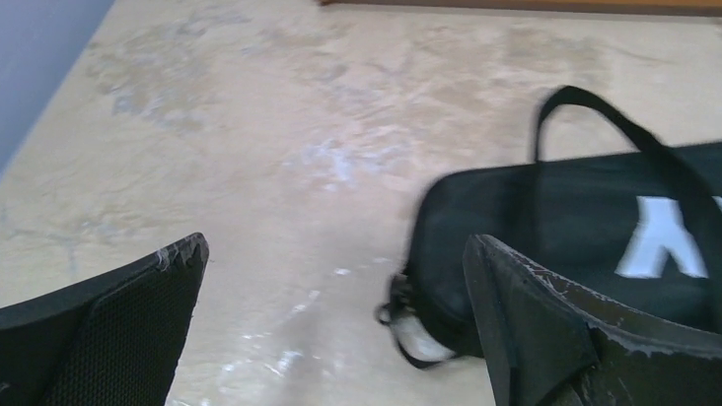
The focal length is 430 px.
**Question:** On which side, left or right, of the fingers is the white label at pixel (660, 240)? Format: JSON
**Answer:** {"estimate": "right"}

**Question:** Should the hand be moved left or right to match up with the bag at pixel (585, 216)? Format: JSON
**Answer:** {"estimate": "right"}

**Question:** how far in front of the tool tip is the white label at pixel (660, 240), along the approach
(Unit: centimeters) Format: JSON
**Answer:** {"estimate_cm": 3.2}

